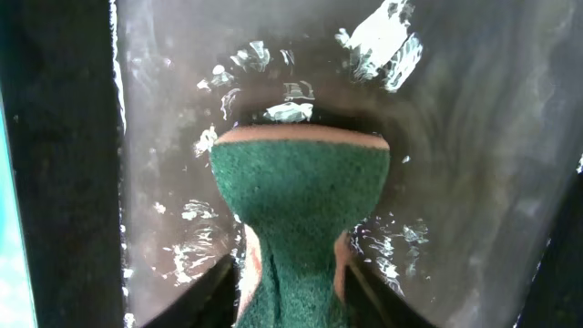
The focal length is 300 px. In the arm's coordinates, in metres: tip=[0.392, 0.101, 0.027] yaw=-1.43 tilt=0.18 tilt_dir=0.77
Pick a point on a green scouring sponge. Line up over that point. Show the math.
Green scouring sponge: pixel (301, 173)
Spot straight below the gripper: (288, 271)
Gap right in the image ≈ 0.004 m
Gap up in the image ≈ 0.033 m
Image right, in the arm's axes = (cos(yaw), sin(yaw)) = (cos(-1.43), sin(-1.43)) = (0.140, -0.990)
Image up, in the arm's axes = (-sin(yaw), cos(yaw)) = (0.990, 0.140)
Move = gap right × image right + gap up × image up = 0.004 × (0.140, -0.990) + 0.033 × (0.990, 0.140) = (0.033, 0.001) m
Target = tip + move = (0.392, 0.101) + (0.033, 0.001) = (0.425, 0.102) m
Length of the move = √(0.033² + 0.001²) = 0.033 m
Lined up before moving (within 0.02 m)? 0.033 ≥ 0.02, so no
